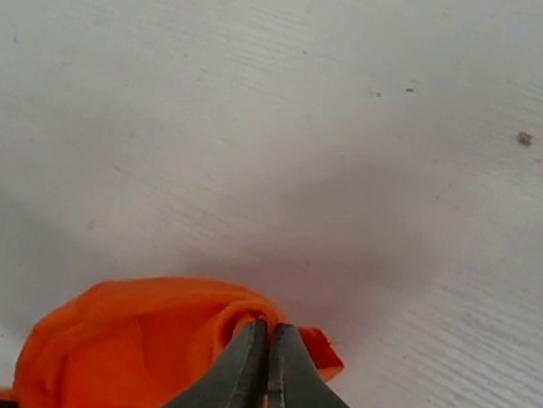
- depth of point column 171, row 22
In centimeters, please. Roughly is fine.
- Approx. 36 centimeters
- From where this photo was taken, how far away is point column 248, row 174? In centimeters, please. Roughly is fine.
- Approx. 34 centimeters
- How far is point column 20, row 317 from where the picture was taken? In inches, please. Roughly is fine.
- Approx. 17 inches
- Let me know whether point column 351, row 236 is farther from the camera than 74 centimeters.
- No
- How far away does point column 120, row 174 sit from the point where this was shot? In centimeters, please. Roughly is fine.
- Approx. 38 centimeters
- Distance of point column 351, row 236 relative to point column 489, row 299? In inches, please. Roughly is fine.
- Approx. 3 inches
